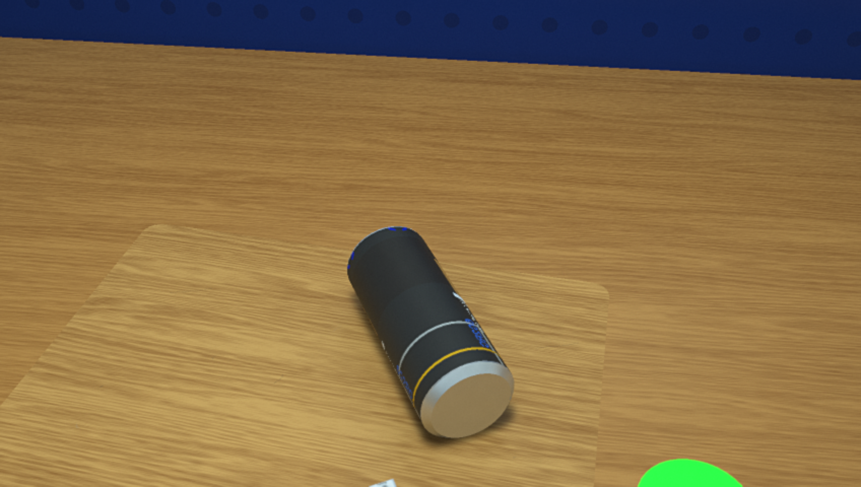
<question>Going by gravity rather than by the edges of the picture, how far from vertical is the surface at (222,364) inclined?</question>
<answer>90°</answer>
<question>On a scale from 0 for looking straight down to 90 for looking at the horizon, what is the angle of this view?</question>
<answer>53°</answer>
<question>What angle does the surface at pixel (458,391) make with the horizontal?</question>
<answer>90°</answer>
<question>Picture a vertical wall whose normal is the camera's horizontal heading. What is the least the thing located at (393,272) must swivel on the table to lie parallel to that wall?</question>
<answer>68°</answer>
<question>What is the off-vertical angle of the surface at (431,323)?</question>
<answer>76°</answer>
